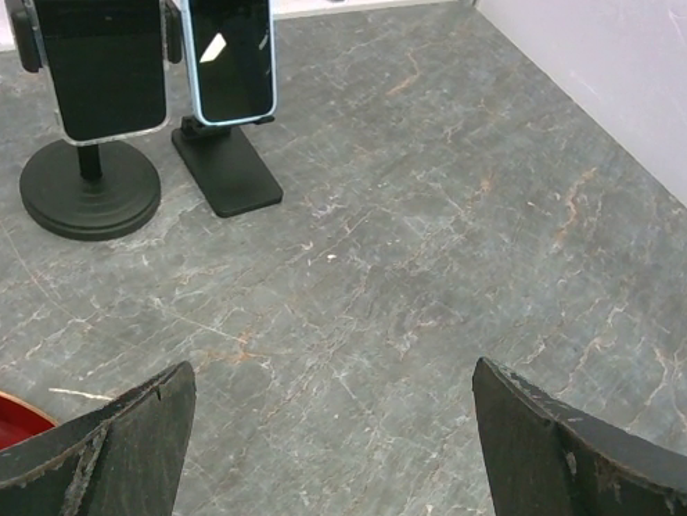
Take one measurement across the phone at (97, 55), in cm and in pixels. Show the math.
Physical span ≈ 7.1 cm
Opposite edges: (42, 59), (164, 52)
Span in the image = √((164 - 42)² + (59 - 52)²) = 122 px
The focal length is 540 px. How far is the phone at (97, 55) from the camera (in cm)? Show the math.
Distance = focal length × physical span / span in the image = 540 × 7.1 / 122 = 31.4 cm
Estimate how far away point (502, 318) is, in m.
0.52
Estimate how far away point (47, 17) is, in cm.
29.5
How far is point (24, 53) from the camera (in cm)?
30.6
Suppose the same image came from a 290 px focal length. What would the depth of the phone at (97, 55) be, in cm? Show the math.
Distance = focal length × physical span / span in the image = 290 × 7.1 / 122 = 16.9 cm
